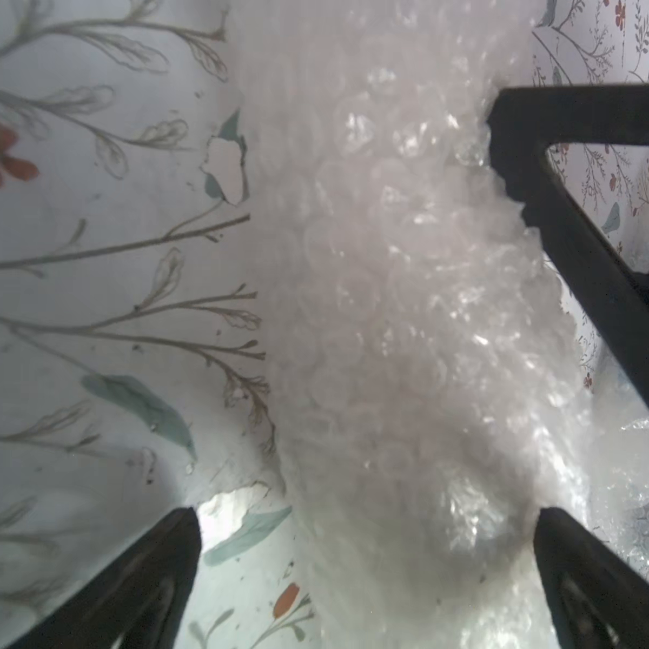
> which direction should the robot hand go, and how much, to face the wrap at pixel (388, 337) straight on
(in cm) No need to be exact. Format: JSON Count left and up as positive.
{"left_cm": 0, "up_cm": 5}
